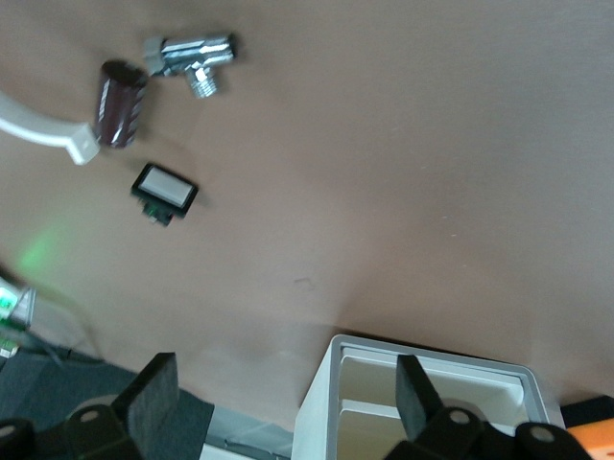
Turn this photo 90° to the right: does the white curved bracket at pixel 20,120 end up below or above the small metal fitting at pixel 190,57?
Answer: above
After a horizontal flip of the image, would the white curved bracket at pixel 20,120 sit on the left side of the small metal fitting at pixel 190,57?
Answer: no
